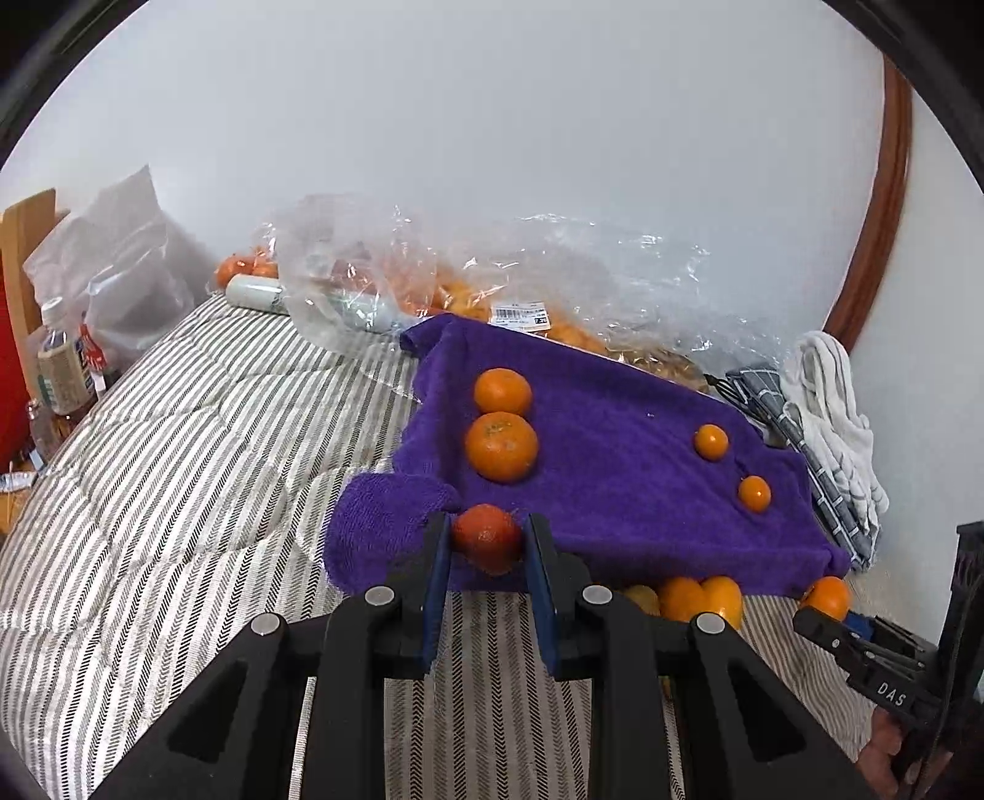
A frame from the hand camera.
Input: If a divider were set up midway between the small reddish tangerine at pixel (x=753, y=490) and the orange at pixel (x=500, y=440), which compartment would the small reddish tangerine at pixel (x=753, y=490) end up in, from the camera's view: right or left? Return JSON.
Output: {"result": "right"}
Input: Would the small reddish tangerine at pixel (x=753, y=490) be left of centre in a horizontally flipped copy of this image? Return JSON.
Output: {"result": "yes"}
